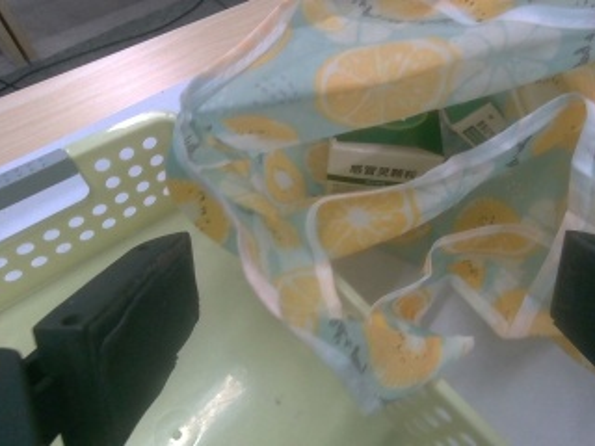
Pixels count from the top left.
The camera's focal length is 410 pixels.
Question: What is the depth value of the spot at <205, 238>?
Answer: ~30.1 cm

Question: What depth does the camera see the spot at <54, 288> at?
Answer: ~27.9 cm

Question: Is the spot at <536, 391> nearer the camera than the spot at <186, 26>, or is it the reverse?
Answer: the spot at <536, 391>

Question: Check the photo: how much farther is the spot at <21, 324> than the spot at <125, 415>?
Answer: ~19.8 cm

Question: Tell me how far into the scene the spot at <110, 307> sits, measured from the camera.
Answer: ~6.5 cm

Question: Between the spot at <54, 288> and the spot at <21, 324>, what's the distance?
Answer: ~2.7 cm

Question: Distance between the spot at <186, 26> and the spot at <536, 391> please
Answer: ~49.8 cm

